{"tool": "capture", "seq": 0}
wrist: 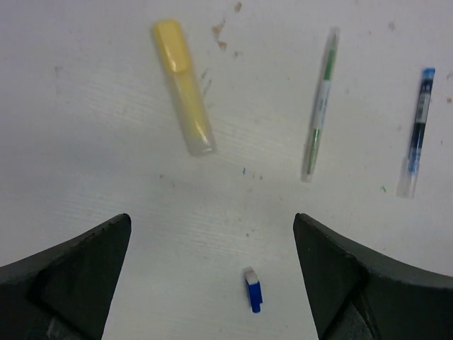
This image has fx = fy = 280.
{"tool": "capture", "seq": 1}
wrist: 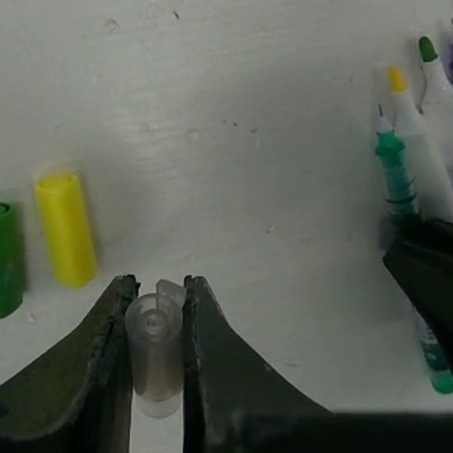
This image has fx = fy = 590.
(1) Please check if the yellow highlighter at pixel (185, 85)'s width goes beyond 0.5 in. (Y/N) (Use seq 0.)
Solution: Y.
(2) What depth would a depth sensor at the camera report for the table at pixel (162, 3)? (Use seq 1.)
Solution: Somewhere near 6.0 in.
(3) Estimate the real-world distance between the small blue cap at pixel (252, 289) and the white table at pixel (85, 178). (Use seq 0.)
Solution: About 7.4 in apart.
